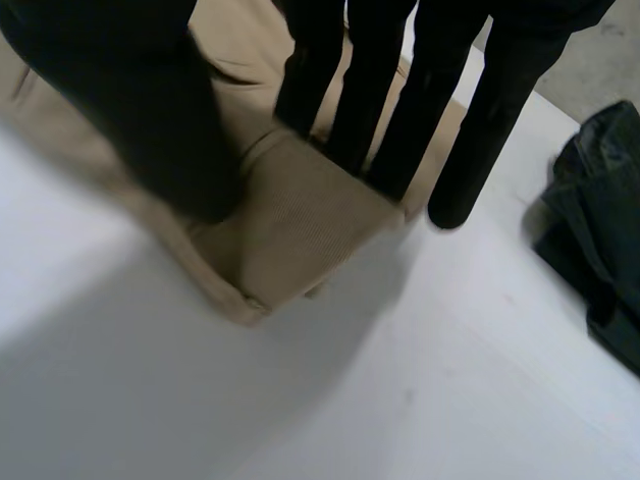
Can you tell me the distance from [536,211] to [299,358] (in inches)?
9.56

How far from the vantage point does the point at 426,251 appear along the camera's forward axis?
207 millimetres

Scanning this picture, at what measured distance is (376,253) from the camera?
188 mm

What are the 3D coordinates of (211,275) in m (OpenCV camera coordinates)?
(-0.036, 0.012, 0.134)

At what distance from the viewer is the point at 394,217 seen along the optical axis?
99mm

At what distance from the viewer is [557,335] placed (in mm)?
213

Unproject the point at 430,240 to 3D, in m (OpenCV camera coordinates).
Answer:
(0.059, 0.000, 0.215)

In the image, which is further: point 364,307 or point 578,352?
point 578,352

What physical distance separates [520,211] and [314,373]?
220mm

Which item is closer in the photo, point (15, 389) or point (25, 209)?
point (15, 389)

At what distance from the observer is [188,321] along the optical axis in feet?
0.42

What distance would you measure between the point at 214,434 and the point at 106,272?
59mm

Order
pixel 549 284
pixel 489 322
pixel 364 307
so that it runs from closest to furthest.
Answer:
pixel 364 307 < pixel 489 322 < pixel 549 284

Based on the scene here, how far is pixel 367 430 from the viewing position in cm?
13.1

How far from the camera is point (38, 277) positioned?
115 millimetres

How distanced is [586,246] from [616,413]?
0.08 meters

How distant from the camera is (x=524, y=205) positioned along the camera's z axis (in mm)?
297
